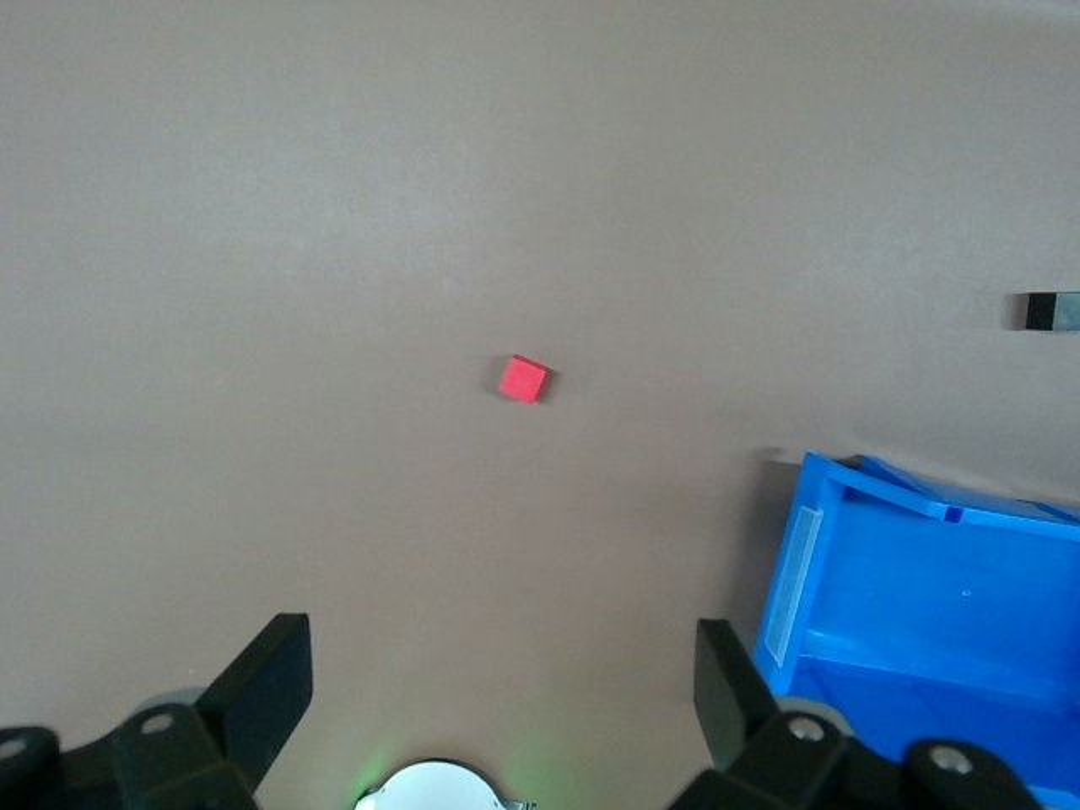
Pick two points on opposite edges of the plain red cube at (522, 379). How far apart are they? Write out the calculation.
Physical span ~ 4.0 cm
Edges: (515, 399), (530, 360)
Span in the image = sqrt((530 - 515)**2 + (399 - 360)**2) = 42 px
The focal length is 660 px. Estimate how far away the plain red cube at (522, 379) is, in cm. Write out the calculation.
Depth = focal length * physical span / span in the image = 660 * 4.0 / 42 = 62.9 cm
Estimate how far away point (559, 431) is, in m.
0.659
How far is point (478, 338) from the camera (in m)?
0.648
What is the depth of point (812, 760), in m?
0.097
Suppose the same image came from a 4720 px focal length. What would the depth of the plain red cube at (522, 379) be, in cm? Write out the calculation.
Depth = focal length * physical span / span in the image = 4720 * 4.0 / 42 = 449.5 cm
